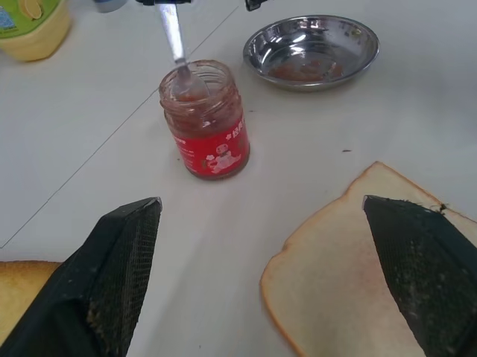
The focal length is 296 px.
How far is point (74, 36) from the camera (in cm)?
48.0
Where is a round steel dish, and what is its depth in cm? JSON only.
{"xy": [369, 55], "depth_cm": 29.7}
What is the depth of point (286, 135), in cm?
26.7
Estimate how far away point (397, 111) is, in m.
0.264
